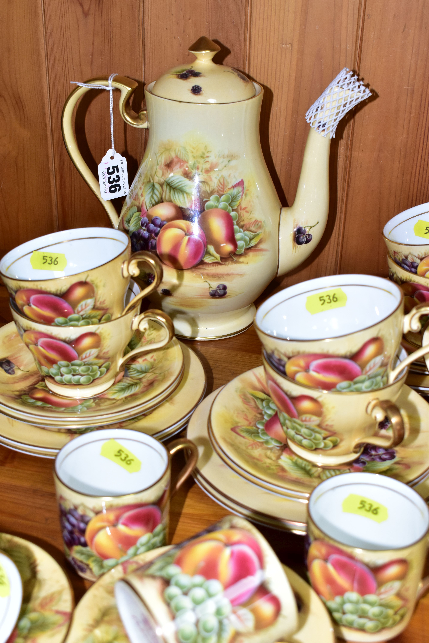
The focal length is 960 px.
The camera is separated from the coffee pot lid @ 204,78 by 67.3 cm.
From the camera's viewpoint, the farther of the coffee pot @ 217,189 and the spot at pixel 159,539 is the coffee pot @ 217,189.
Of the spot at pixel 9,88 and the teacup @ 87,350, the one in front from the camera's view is the teacup @ 87,350.
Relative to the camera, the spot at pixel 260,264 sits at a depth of 70.5 cm.
